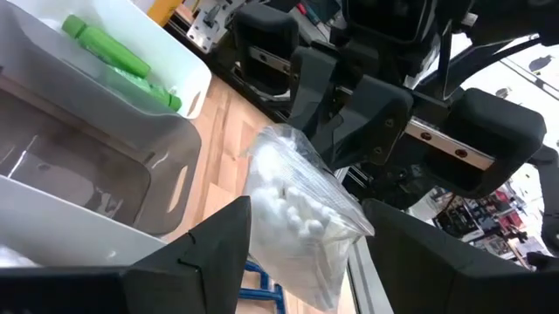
The axial distance from the jaws to the white bin at (181,73) is 12.4 inches.
To point straight at the white bin at (181,73), the robot's hand shifts in its camera picture up.
The side offset from the fingertips to the white bin at (181,73) works out to 6.0 inches to the left.
The estimated depth of the white plastic-wrapped packet at (309,221) from the camera is 4.0 inches.
